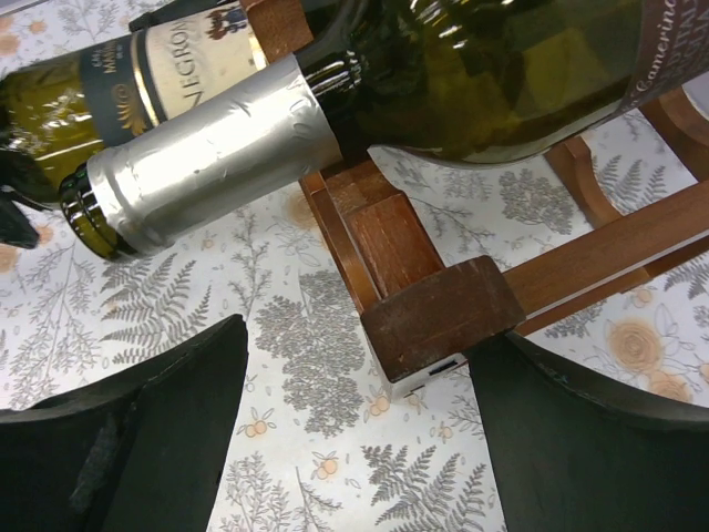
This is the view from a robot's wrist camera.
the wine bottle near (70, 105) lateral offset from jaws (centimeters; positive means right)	-12.8
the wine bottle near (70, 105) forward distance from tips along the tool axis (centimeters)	10.1
